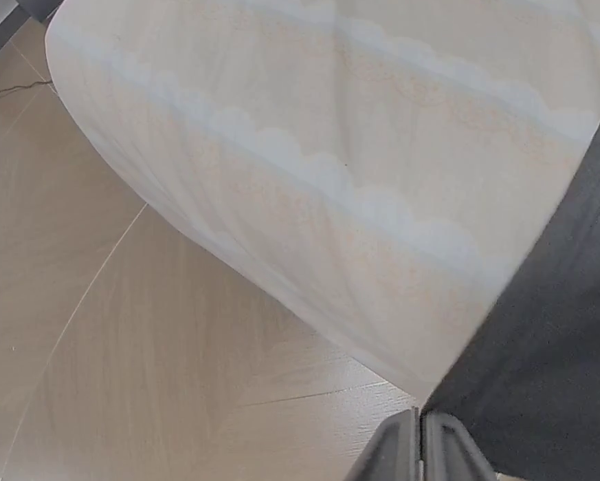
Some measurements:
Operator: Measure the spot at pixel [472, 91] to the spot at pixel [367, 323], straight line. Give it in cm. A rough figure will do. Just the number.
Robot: 11
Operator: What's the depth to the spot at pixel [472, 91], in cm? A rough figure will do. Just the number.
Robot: 14
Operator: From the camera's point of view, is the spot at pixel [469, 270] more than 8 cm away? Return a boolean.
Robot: true
